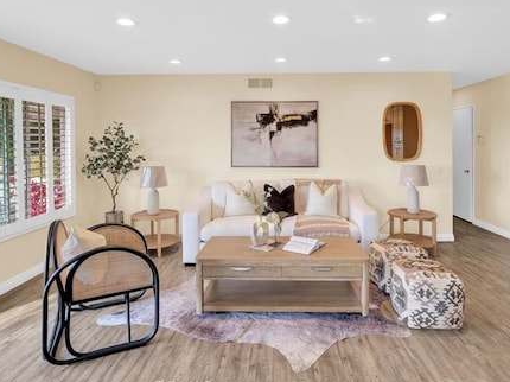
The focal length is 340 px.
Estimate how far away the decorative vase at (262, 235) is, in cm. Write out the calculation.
Edge pixels: (261, 222), (261, 245)
True size ≈ 20.8 cm
Size in pixels = 245 − 222 = 23 px
Distance = focal length × true size ÷ size in pixels = 340 × 20.8 ÷ 23 = 307.5 cm
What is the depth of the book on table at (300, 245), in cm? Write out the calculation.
Edge pixels: (282, 249), (324, 243)
True size ≈ 35.9 cm
Size in pixels = √((324 − 282)² + (249 − 243)²) = 42 px
Distance = focal length × true size ÷ size in pixels = 340 × 35.9 ÷ 42 = 290.6 cm
